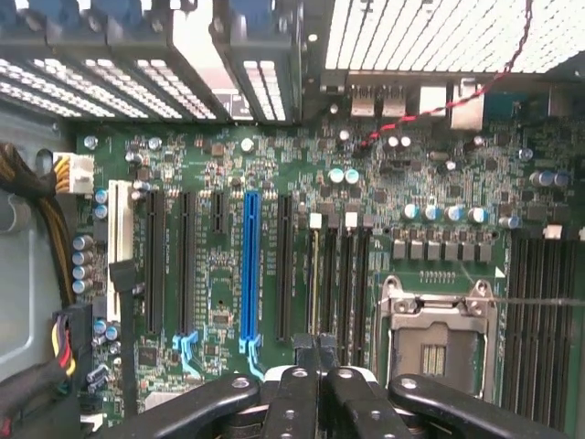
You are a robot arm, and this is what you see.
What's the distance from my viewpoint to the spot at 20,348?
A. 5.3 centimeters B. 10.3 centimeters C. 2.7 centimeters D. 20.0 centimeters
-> D. 20.0 centimeters
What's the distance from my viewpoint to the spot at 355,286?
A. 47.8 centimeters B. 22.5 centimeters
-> B. 22.5 centimeters
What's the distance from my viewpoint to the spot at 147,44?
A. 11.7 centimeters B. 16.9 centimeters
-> A. 11.7 centimeters
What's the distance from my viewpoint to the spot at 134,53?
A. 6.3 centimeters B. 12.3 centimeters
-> B. 12.3 centimeters
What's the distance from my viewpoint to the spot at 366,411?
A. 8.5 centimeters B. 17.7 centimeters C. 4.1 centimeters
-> A. 8.5 centimeters
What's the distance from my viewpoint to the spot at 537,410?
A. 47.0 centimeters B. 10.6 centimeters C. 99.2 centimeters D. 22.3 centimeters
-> D. 22.3 centimeters
